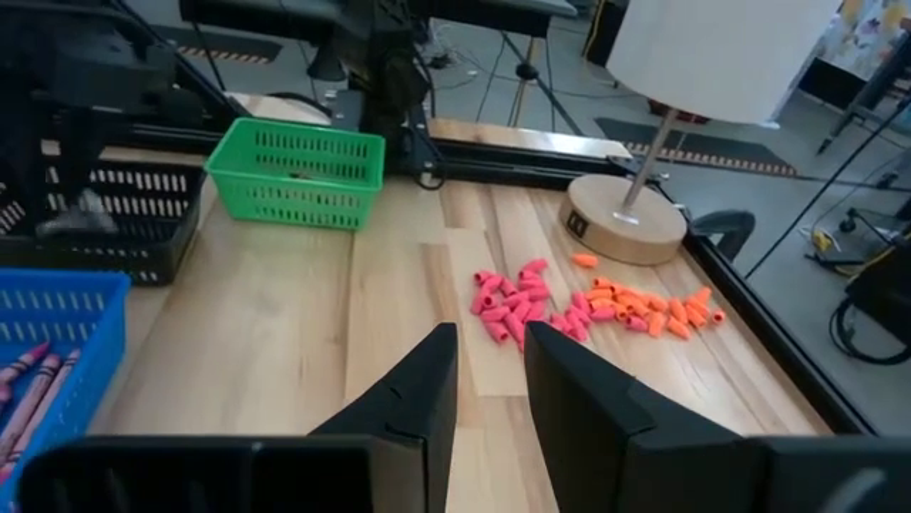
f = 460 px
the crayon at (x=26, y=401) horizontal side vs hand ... left
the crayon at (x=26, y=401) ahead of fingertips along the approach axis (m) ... 0.121
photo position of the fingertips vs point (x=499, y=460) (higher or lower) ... higher
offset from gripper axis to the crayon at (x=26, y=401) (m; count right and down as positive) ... [-0.256, 0.112]
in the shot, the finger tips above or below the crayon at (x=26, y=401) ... above
